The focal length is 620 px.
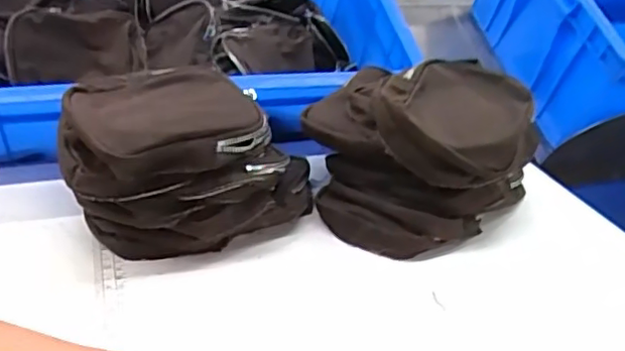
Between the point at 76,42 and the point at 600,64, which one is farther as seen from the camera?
the point at 600,64

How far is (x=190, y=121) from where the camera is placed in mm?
449

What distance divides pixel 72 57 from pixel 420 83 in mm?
381

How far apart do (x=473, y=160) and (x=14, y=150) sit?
1.411ft

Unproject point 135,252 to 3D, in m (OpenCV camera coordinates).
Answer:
(-0.137, 0.060, 0.479)

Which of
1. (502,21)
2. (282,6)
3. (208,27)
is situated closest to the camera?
(208,27)

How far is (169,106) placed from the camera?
18.72 inches

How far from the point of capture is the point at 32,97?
21.69 inches

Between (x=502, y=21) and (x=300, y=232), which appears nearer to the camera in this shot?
(x=300, y=232)

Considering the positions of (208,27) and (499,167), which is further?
(208,27)

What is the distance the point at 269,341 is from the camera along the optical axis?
457 millimetres

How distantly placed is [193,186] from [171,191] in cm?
1.6

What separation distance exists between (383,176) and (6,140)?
35.6 centimetres

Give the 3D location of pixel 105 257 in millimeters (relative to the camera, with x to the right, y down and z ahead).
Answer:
(-160, 64, 478)

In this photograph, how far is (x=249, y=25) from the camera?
0.739m

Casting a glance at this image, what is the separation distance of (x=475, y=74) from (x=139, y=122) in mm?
315

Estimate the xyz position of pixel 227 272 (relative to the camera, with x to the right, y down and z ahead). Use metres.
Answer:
(-0.065, 0.075, 0.473)

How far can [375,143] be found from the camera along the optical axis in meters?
0.523

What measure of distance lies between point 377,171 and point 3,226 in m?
0.316

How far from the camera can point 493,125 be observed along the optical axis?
52.3cm

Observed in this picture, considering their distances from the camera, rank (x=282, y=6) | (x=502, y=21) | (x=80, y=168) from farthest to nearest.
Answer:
(x=502, y=21)
(x=282, y=6)
(x=80, y=168)

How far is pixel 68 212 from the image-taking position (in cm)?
52.9

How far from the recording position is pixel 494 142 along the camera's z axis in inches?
19.93
